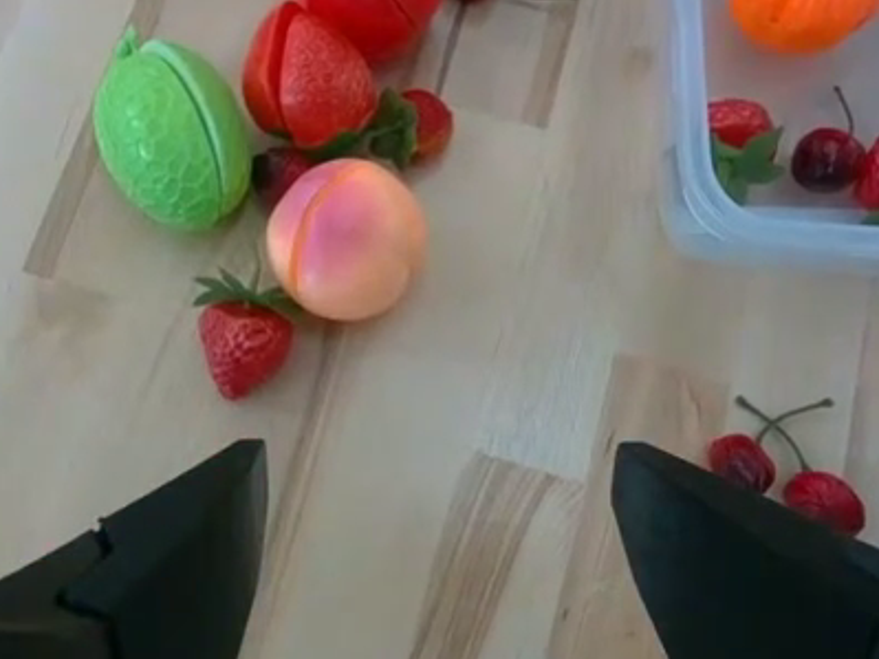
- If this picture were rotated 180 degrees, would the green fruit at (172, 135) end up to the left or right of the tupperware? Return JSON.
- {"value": "right"}
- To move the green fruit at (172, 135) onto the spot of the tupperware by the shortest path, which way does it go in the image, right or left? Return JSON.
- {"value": "right"}
